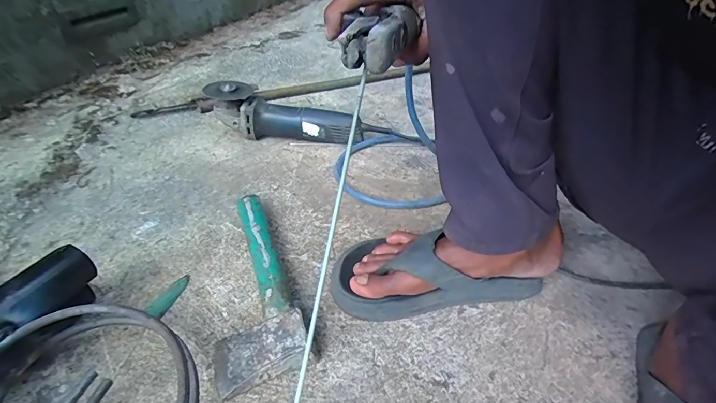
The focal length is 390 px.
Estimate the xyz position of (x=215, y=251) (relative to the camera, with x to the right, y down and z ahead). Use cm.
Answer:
(-18.2, 6.4, 50.3)

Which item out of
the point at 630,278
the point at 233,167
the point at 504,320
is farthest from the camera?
the point at 233,167

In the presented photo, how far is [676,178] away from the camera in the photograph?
1.040 ft

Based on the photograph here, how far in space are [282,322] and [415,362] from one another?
0.452 ft

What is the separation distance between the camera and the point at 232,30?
1.37 m

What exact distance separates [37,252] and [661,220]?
0.69 metres

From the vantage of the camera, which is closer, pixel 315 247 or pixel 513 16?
pixel 513 16

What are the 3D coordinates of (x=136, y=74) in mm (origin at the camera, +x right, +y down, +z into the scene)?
(-544, -312, 965)

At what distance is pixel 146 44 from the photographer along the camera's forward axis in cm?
107.1

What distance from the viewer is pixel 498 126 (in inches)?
13.07

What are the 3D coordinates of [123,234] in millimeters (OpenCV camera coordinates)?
(-311, 44, 521)

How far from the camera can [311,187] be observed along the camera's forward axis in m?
0.63

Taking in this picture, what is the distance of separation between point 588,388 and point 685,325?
0.11m

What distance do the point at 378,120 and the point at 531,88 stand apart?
55.2 cm

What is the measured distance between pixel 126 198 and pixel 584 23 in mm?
603

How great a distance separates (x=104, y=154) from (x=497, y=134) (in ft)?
2.15

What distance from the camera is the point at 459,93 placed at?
310 mm

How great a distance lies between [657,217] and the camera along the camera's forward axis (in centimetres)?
34.3

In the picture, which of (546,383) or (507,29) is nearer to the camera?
(507,29)

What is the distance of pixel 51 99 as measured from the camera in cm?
82.7

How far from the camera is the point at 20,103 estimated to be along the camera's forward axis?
0.78m

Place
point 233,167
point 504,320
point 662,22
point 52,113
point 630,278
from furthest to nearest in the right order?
point 52,113 > point 233,167 > point 630,278 > point 504,320 > point 662,22

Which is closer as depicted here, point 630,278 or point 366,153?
point 630,278
